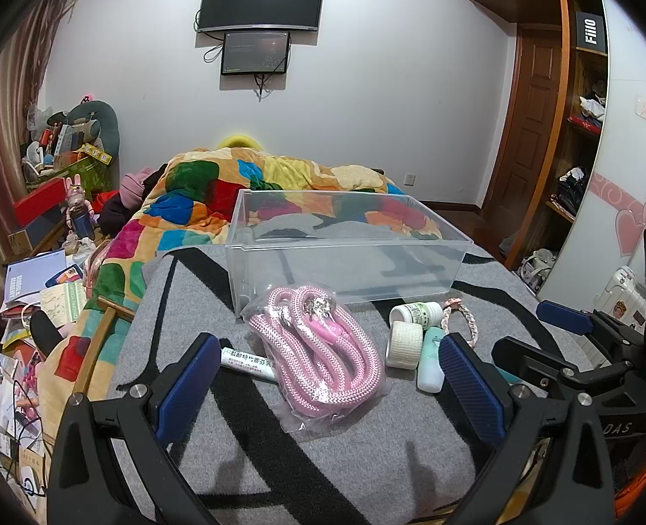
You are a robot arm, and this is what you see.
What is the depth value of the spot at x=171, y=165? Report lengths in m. 0.667
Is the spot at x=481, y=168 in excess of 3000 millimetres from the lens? no
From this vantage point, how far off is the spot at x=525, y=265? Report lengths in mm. 1230
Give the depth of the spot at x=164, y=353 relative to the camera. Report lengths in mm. 188
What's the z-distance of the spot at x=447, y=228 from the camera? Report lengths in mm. 302
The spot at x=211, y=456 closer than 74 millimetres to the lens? no
